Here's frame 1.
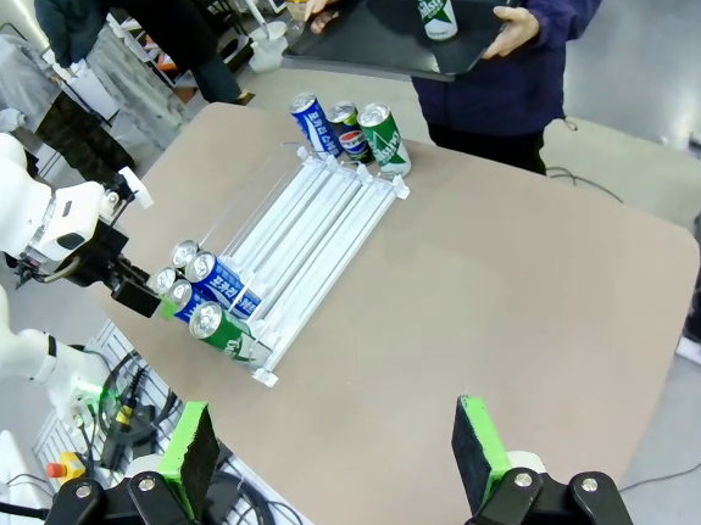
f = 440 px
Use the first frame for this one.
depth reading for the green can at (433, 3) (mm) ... 557
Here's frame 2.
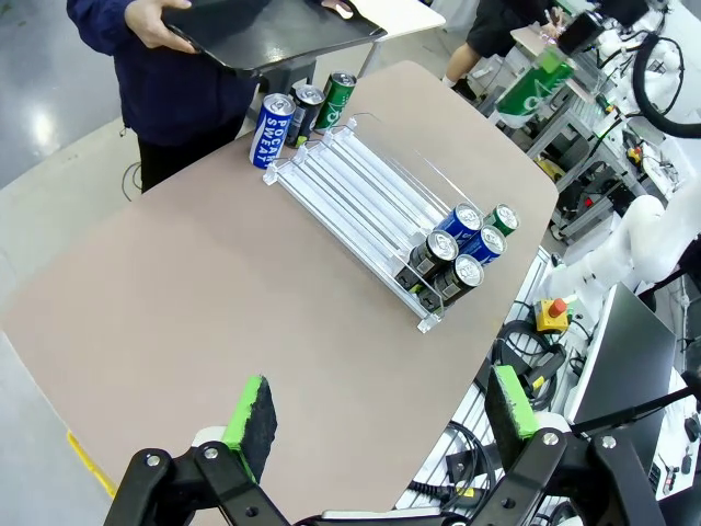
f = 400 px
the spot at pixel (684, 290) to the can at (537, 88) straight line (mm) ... 4163
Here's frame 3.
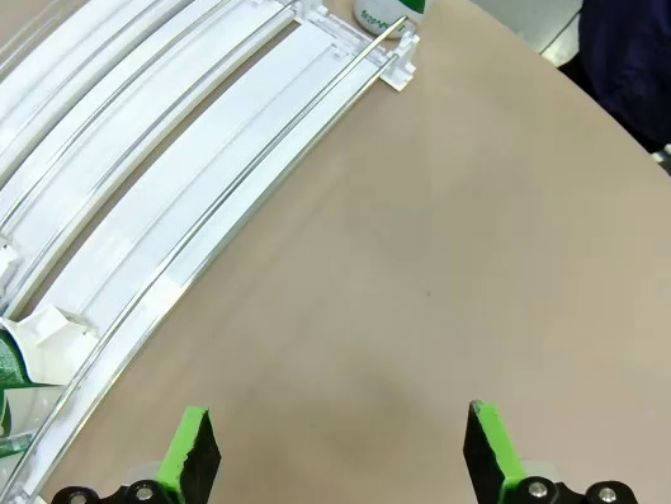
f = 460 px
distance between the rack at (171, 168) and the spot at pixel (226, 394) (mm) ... 133
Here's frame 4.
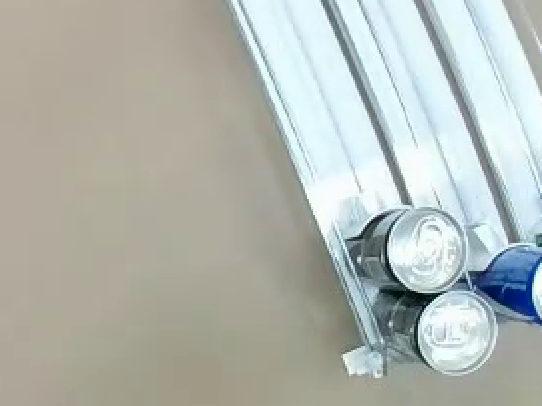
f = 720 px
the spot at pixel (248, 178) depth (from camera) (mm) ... 537
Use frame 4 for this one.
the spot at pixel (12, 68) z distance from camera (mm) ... 520
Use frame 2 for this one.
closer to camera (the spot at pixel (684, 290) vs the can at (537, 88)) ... can at (537, 88)
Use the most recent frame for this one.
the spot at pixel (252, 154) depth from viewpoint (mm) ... 539
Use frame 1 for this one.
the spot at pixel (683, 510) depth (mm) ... 946
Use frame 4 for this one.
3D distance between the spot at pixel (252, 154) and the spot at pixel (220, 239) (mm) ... 68
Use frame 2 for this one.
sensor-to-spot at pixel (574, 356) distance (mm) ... 951
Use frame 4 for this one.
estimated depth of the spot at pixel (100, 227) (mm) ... 521
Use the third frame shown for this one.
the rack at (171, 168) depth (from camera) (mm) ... 258
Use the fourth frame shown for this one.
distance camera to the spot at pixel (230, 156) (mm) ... 537
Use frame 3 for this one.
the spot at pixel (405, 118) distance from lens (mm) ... 292
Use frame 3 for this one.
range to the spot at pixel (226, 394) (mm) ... 238
